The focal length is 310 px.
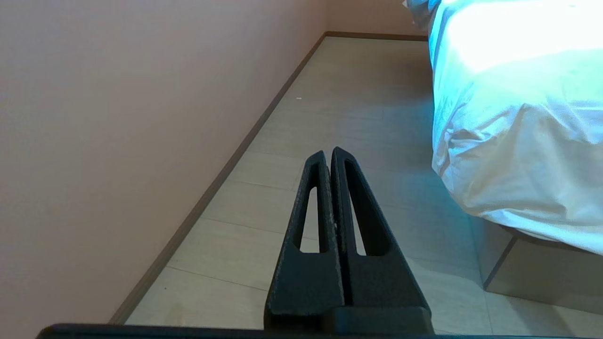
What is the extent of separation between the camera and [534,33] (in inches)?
24.50

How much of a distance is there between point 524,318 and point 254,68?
1248 millimetres

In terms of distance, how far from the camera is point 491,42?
632 millimetres

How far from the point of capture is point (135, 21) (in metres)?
0.685

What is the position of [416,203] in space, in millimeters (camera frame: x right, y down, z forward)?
(395, 105, 1070)

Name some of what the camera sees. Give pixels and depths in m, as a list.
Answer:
- floor (358, 94): 1.742 m

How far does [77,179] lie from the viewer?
0.595 meters

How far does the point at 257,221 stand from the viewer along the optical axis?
102.2 cm

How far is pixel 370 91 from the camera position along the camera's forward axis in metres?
1.772

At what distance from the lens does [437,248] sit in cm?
91.7

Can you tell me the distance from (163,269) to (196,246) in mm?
108

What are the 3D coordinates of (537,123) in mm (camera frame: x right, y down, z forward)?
(372, -79, 483)

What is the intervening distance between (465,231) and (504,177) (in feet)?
1.568

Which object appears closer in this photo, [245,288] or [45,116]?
[45,116]

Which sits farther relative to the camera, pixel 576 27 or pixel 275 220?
pixel 275 220

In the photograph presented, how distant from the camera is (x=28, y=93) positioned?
19.38 inches

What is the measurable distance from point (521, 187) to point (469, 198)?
0.093 m

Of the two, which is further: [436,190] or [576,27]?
[436,190]
